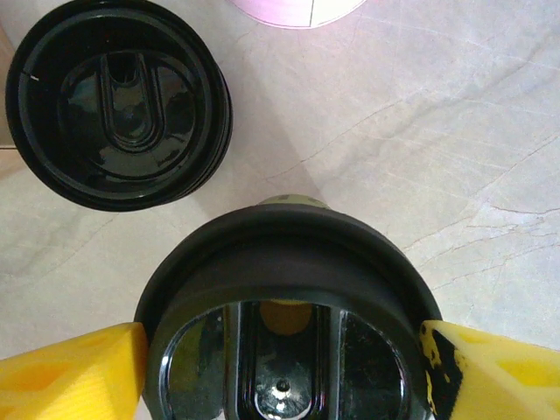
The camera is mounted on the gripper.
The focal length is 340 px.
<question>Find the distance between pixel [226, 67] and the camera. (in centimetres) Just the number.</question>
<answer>18.5</answer>
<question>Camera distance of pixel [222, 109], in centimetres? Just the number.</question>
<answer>14.9</answer>
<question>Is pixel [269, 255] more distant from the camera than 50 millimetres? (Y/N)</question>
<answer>Y</answer>
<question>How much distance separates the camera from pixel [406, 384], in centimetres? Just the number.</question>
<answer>8.1</answer>
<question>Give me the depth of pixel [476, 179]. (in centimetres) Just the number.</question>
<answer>19.1</answer>
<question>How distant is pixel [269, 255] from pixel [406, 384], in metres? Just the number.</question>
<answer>0.045</answer>
